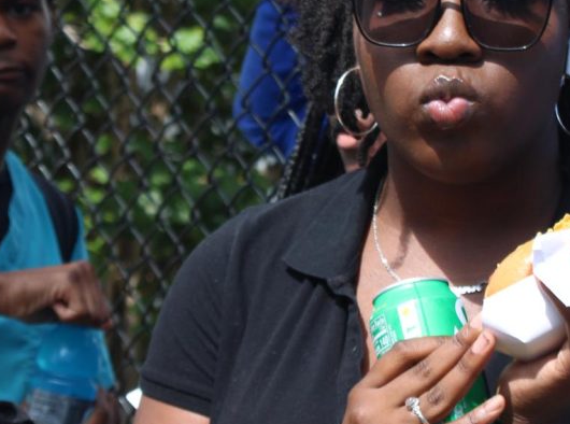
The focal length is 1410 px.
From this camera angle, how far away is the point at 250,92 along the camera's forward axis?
12.4 ft

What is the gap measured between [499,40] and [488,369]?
46 centimetres

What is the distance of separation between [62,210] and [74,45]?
145 centimetres

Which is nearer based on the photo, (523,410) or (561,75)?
(523,410)

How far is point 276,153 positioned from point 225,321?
1.69 m

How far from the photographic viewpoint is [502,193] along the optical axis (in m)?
2.08

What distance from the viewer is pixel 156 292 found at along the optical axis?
576 cm

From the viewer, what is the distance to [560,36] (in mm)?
2044

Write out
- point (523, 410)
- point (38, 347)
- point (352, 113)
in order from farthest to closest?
point (38, 347), point (352, 113), point (523, 410)

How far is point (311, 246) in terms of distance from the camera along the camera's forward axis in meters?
2.15

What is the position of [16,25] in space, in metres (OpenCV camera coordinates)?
(-0.73, -0.51, 3.86)

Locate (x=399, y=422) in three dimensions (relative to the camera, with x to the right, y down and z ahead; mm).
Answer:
(143, 263, 1759)

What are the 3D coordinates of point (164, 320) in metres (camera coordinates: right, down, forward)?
(-0.19, 0.17, 2.18)

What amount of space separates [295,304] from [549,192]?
0.41 m

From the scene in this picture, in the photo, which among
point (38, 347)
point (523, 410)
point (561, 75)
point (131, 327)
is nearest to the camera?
point (523, 410)

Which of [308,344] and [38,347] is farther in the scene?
[38,347]

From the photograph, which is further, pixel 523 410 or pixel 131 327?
pixel 131 327

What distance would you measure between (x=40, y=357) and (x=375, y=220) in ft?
5.82

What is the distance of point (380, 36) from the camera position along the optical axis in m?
2.06

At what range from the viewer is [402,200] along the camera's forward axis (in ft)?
7.07

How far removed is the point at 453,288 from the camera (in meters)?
2.06

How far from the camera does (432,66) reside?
1997 millimetres

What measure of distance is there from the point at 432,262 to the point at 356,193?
199 mm
